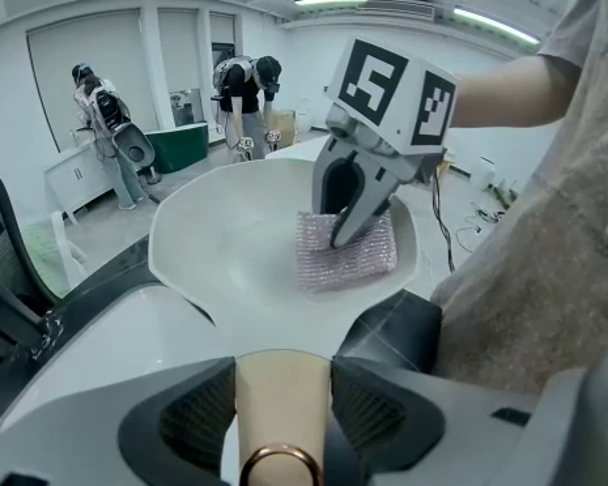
depth from camera for the spot at pixel x=188, y=137
A: 241 cm
B: 399 cm
Answer:
A
How much distance lies between the spot at pixel x=416, y=126 and the spot at pixel x=126, y=229, point to point?
A: 35 cm
B: 65 cm
C: 221 cm
D: 120 cm
Answer:
C
What's the straight distance from the spot at pixel x=462, y=230 over to the spot at pixel x=188, y=137?
A: 92 cm
B: 46 cm
C: 183 cm
D: 365 cm
Answer:
D
Is it the spot at pixel x=416, y=126 or the spot at pixel x=314, y=111 that's farther from the camera?
A: the spot at pixel x=314, y=111
B: the spot at pixel x=416, y=126
Answer:
A
Need the camera-distance difference: the spot at pixel x=462, y=230 minus the spot at pixel x=126, y=229.
A: 40 cm
B: 284 cm
C: 77 cm
D: 148 cm
Answer:
A
